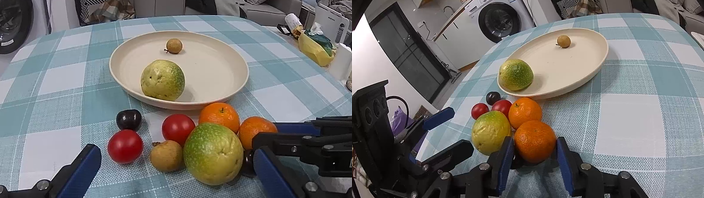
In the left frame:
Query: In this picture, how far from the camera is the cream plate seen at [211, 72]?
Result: 10.8 in
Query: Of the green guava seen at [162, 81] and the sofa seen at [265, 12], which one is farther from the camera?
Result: the sofa
